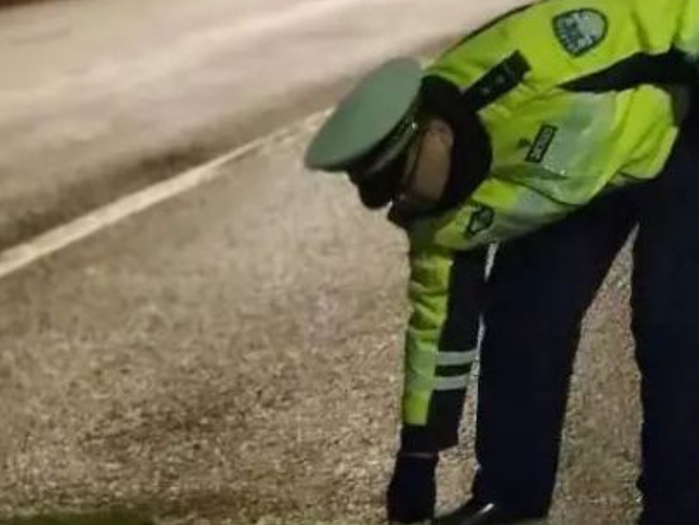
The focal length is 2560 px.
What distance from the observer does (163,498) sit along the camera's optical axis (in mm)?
6411

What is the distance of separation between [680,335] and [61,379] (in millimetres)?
2791

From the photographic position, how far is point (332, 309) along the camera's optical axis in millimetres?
8762

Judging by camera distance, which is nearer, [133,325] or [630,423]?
[630,423]

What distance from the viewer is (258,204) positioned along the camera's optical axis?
1113 cm

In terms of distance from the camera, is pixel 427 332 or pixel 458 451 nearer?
pixel 427 332

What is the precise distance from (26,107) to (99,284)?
5.88m

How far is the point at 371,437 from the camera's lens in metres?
6.93

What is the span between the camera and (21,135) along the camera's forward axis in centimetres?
1365

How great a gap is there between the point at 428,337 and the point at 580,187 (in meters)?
0.51

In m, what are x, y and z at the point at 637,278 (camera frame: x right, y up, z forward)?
(0.62, -0.04, 5.53)

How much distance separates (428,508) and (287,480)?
0.77m

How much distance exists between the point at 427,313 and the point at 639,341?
470mm

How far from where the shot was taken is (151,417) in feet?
23.9

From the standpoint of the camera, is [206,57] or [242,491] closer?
[242,491]

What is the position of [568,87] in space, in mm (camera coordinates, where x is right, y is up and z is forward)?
(443, 354, 5162)

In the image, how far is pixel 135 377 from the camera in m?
7.78

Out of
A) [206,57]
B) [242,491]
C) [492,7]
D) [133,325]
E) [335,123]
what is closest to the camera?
[335,123]

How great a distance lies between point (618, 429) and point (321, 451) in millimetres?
813

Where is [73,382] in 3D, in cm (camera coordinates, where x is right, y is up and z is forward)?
(-82, -36, 773)

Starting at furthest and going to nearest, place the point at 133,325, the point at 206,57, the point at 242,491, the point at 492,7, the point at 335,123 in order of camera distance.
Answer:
1. the point at 492,7
2. the point at 206,57
3. the point at 133,325
4. the point at 242,491
5. the point at 335,123

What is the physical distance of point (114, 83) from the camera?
1628 centimetres

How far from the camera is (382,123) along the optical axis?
5.04 m
